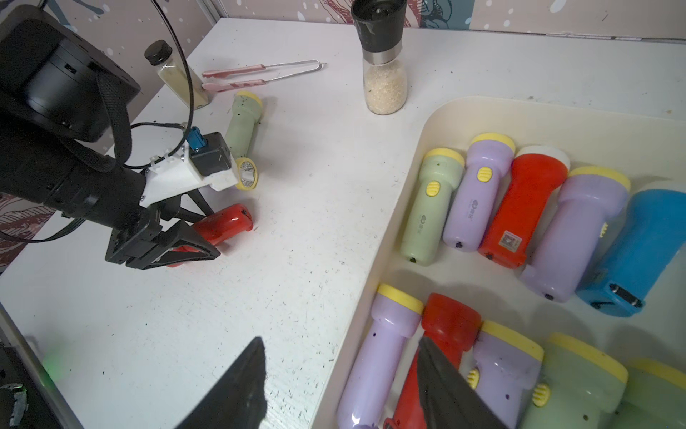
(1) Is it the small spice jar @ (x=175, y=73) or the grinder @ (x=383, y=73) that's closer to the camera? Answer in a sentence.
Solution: Out of the small spice jar @ (x=175, y=73) and the grinder @ (x=383, y=73), closest to the camera is the grinder.
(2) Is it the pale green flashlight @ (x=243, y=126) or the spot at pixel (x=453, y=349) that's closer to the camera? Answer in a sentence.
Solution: Out of the pale green flashlight @ (x=243, y=126) and the spot at pixel (x=453, y=349), closest to the camera is the spot at pixel (x=453, y=349).
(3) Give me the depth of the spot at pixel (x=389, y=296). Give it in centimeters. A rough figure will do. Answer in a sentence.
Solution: The distance between the lens and the spot at pixel (x=389, y=296) is 22 centimeters.
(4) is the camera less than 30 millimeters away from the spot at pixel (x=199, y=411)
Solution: nope
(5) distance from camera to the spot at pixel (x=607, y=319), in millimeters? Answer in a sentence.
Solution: The camera is separated from the spot at pixel (x=607, y=319) by 212 millimeters.
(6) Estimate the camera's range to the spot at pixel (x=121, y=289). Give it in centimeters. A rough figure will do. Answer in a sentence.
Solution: The estimated depth of the spot at pixel (x=121, y=289) from the camera is 36 centimeters.
